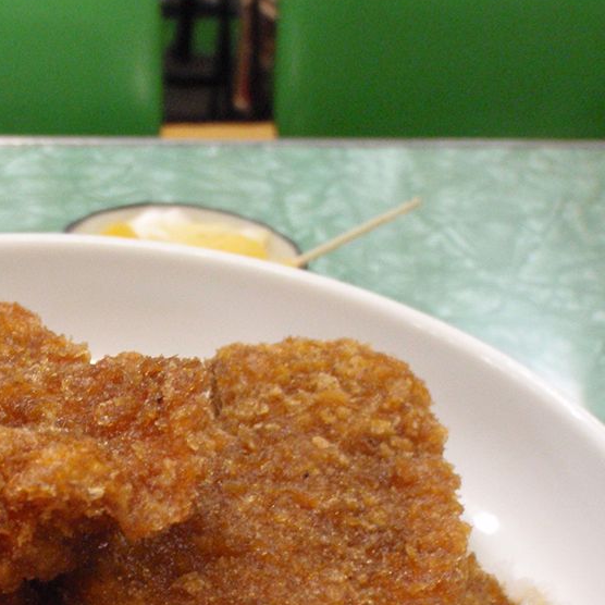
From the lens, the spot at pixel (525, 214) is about 53.6 cm away.
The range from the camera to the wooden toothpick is 42.5 cm.
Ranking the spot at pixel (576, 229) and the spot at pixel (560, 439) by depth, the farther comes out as the spot at pixel (576, 229).
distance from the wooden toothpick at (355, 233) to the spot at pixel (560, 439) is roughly 11.1 cm
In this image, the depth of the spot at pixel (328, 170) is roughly 56.2 cm.
